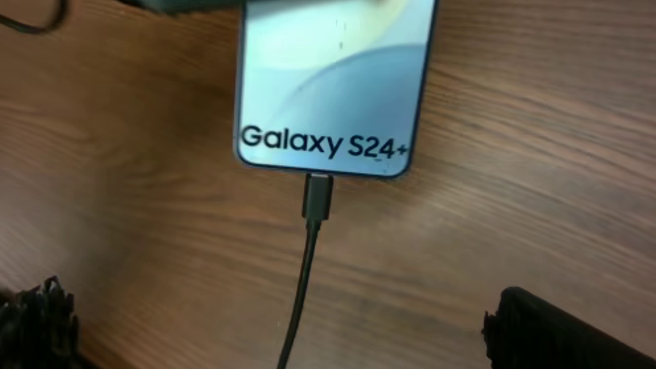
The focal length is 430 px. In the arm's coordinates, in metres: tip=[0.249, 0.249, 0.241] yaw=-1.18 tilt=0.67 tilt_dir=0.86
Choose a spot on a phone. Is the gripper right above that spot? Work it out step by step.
Phone: pixel (340, 60)
Where the gripper would land: (403, 244)
Error right in the image ≈ -0.002 m
Error up in the image ≈ 0.080 m
Image right, in the arm's axes = (cos(yaw), sin(yaw)) = (cos(-1.18), sin(-1.18)) = (0.381, -0.925)
Image up, in the arm's axes = (-sin(yaw), cos(yaw)) = (0.925, 0.381)
Move = error right · image right + error up · image up = -0.002 · (0.381, -0.925) + 0.080 · (0.925, 0.381) = (0.073, 0.032) m
Goal = tip + move = (0.249, 0.249) + (0.073, 0.032) = (0.322, 0.281) m
Distance to move = √(0.073² + 0.032²) = 0.080 m
Lined up (within 0.02 m)? 0.080 ≥ 0.02, so no
